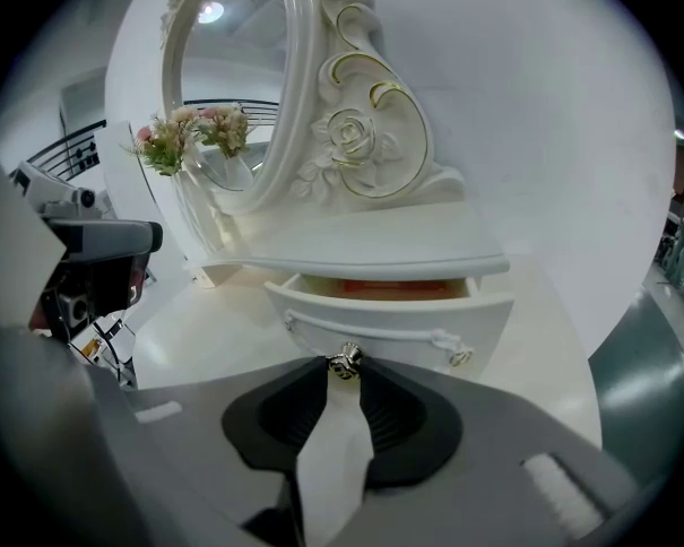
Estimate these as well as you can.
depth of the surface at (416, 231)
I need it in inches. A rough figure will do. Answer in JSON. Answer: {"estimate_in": 6}
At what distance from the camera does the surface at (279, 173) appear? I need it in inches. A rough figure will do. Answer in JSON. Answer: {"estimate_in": 9}
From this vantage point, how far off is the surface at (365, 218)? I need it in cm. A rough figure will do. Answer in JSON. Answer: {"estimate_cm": 21}
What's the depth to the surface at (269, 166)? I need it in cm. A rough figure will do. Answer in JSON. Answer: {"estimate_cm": 23}
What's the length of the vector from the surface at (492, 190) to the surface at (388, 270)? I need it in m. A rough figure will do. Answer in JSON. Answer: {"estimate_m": 0.19}
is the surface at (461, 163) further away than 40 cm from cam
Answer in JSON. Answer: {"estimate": false}
